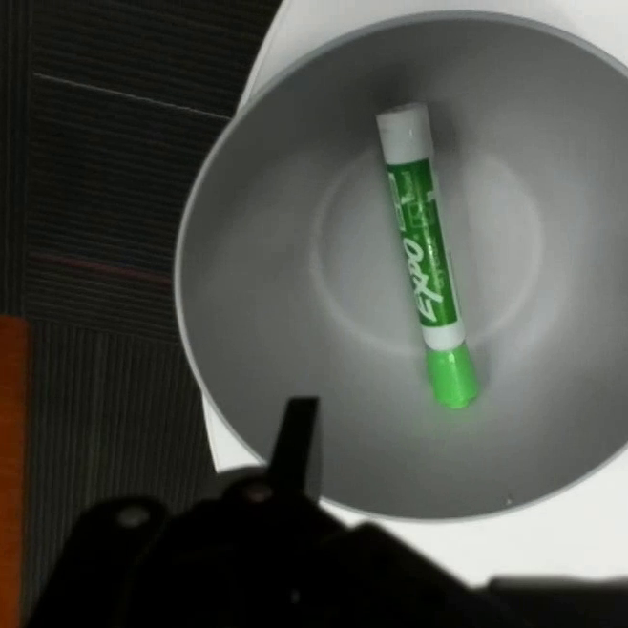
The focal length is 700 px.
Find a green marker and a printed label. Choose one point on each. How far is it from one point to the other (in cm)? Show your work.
Green marker: pixel (406, 139), depth ≈ 24.3 cm
Printed label: pixel (410, 177), depth ≈ 24.8 cm
Offset in the image plane ≈ 1.2 cm
Depth offset = 24.8 - 24.3 = 0.5 cm
Straight-line distance = sqrt(offset in the image plane^2 + depth offset^2) = sqrt(1.2^2 + 0.5^2) = 1.3 cm
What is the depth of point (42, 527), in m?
1.22
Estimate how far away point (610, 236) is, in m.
0.26
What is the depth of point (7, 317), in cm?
105.7
